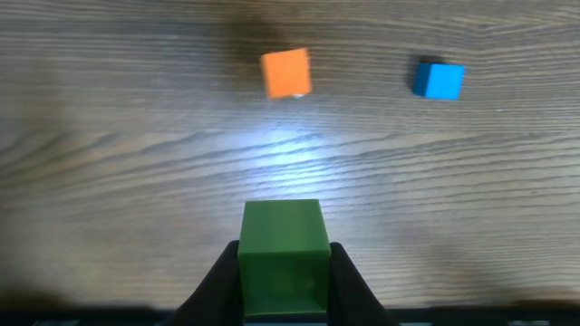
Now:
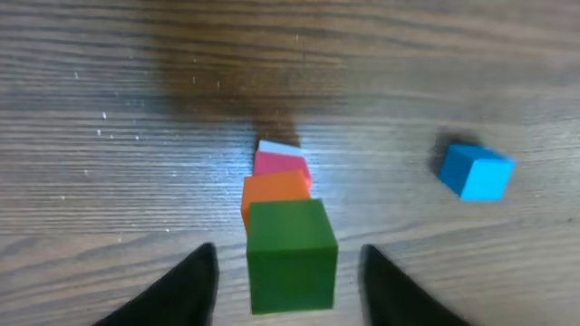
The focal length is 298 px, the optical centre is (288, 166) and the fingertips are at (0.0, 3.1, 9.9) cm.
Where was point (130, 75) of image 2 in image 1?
[192, 8]
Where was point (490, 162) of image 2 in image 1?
[444, 66]
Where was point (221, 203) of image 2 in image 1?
[248, 108]
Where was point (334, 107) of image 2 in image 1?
[331, 32]
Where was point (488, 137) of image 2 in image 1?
[448, 57]
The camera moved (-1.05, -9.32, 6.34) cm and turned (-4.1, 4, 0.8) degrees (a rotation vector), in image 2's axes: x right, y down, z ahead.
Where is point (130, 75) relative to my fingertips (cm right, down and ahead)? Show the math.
Same point in image 1: (192, 8)
Lens distortion: small
Corrected for the turn = (192, 8) rotated by (4.1, -4, -0.8) degrees = (161, -24)
Disparity in y = -24 - 75 = -99 px
Pixels from centre = -24 - 166 = -190 px
Depth = (focal length · move down - pixels from centre · move ahead) / disparity = (298 · (-9.32) - (-190) · 6.34) / (-99) = (-2777.36 - (-1204.6)) / (-99) = -1572.76 / (-99) = 15.9 cm
Right of the camera = (x - centre x) · depth / focal length = (130 - 288) · 15.9 / 298 = -8.4 cm
Down from the camera = (y - centre y) · depth / focal length = (75 - 166) · 15.9 / 298 = -4.9 cm
From the fingertips = (right, down, depth) - fingertips = (-8.4, -4.9, 15.9) - (0.0, 3.1, 9.9) = (-8.4, -8.0, 6.0) cm
If I closed now, would that point be between the fingertips? no
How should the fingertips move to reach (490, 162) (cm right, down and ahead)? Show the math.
Same point in image 1: (444, 66)
Lens distortion: small
Corrected for the turn = (444, 66) rotated by (4.1, -4, -0.8) degrees = (421, 43)
Disparity in y = 43 - 162 = -119 px
Pixels from centre = 43 - 166 = -123 px
Depth = (focal length · move down - pixels from centre · move ahead) / disparity = (298 · (-9.32) - (-123) · 6.34) / (-119) = (-2777.36 - (-779.82)) / (-119) = -1997.54 / (-119) = 16.8 cm
Right of the camera = (x - centre x) · depth / focal length = (490 - 288) · 16.8 / 298 = 11.4 cm
Down from the camera = (y - centre y) · depth / focal length = (162 - 166) · 16.8 / 298 = -0.2 cm
From the fingertips = (right, down, depth) - fingertips = (11.4, -0.2, 16.8) - (0.0, 3.1, 9.9) = (11.4, -3.3, 6.9) cm
If I closed now, would that point be between the fingertips? no
